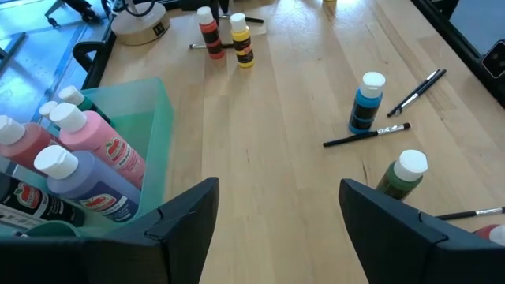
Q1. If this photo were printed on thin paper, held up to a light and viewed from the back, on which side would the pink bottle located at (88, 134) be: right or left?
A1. right

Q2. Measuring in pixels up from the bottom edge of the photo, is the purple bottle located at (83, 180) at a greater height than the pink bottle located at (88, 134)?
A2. no

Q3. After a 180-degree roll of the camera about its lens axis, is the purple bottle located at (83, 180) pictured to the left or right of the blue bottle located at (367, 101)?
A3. right

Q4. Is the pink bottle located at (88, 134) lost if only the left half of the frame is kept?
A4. no

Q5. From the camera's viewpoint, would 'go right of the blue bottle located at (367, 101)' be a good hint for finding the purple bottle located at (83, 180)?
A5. no

